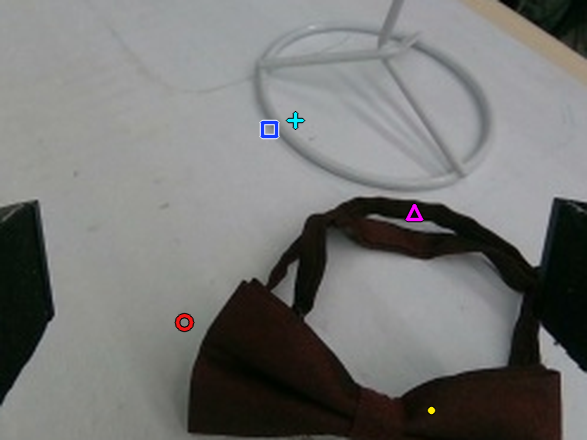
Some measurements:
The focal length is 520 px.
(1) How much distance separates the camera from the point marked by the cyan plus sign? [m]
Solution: 0.279 metres
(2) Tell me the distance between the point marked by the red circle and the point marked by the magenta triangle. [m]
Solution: 0.119 metres
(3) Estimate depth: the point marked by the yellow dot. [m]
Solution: 0.172 metres
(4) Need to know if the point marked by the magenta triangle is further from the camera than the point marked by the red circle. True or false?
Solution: True
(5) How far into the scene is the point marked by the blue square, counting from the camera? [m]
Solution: 0.272 metres
